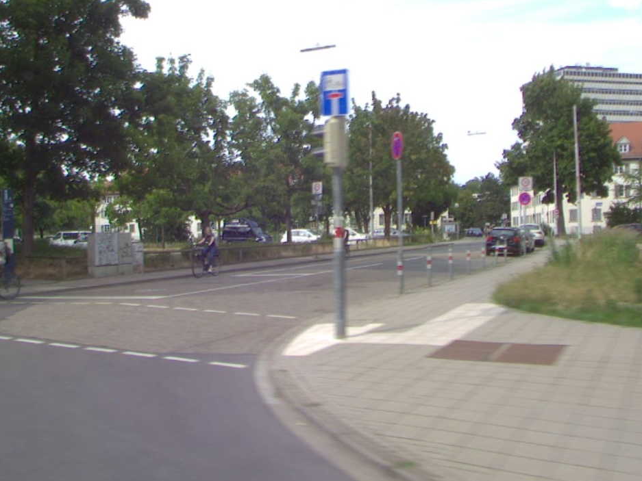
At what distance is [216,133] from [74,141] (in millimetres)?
10437

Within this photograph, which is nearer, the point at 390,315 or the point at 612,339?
the point at 612,339

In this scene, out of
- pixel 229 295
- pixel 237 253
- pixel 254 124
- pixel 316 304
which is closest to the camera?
pixel 316 304

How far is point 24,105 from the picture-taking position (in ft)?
71.3

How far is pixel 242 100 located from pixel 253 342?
108 ft

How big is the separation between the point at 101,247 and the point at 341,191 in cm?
2095

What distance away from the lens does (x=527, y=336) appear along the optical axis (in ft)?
29.9

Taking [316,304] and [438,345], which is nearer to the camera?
[438,345]

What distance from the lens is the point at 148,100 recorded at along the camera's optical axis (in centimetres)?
2456

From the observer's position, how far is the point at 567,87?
7753 cm

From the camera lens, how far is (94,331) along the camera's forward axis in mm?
10201

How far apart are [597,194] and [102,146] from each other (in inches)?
2553

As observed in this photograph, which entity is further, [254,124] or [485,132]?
[485,132]

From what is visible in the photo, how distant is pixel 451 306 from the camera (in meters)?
12.6

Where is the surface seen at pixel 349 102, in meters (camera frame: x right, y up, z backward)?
(0.38, 1.87, -9.49)

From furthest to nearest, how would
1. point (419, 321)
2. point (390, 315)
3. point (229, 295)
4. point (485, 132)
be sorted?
point (485, 132) > point (229, 295) > point (390, 315) > point (419, 321)

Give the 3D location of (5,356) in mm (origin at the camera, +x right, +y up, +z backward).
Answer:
(-3906, -1392, -8053)

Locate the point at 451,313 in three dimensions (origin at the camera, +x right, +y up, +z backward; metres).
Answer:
(2.17, -1.19, -11.58)

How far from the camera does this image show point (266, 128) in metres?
42.5

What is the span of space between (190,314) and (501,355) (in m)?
6.33

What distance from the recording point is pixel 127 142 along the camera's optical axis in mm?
24527

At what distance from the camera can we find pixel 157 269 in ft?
83.5

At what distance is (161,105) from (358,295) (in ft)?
38.8
